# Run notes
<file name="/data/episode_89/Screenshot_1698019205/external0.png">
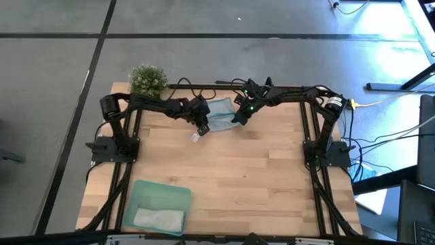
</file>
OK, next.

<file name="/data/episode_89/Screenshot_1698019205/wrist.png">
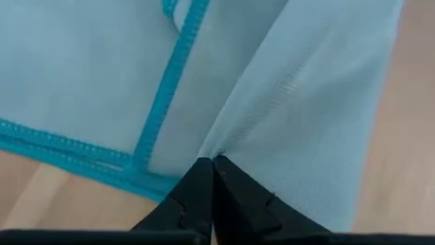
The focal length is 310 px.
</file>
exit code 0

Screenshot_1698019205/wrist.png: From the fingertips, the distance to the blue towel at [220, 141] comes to 0.013 m.
